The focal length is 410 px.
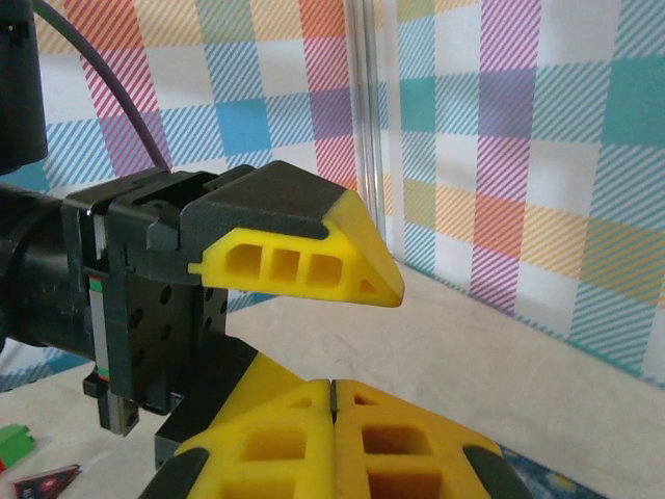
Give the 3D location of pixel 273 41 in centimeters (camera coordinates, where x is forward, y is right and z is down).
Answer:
(68.6, -9.1, -35.5)

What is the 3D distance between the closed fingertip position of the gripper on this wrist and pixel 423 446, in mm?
29

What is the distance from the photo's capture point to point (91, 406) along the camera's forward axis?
517 mm

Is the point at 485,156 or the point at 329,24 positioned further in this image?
the point at 329,24

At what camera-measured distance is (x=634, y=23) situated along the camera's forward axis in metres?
0.41

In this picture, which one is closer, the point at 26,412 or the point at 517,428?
the point at 517,428

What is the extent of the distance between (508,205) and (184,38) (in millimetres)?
548

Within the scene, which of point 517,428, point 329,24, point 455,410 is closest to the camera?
point 517,428

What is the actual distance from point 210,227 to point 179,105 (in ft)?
2.02

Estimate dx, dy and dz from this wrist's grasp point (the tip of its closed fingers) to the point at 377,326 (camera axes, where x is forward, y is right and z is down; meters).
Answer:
(0.526, 0.074, 0.080)

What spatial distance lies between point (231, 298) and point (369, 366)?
0.35m

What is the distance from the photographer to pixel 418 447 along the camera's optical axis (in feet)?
0.23

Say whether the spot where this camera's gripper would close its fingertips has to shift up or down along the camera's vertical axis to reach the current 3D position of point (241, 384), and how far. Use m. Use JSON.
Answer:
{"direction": "down", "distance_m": 0.022}

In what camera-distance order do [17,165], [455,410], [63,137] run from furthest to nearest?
[63,137] > [455,410] > [17,165]

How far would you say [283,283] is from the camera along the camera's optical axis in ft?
0.38

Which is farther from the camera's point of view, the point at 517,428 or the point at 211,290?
the point at 517,428

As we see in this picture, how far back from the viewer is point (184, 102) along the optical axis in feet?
2.12

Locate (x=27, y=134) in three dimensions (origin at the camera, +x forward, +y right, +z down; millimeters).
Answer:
(151, -112, -43)

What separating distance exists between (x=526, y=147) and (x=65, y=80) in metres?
0.64

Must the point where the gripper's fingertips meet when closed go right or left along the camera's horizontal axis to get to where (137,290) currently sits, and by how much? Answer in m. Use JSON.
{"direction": "left", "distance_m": 0.058}

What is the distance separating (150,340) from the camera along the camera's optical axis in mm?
136

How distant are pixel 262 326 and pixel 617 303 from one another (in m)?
0.49

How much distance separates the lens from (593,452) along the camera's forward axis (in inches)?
15.13

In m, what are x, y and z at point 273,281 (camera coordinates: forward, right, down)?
(0.114, -0.015, 0.008)

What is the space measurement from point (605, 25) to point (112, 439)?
2.323ft

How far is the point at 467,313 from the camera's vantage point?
627mm

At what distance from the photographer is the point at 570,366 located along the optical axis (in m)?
0.50
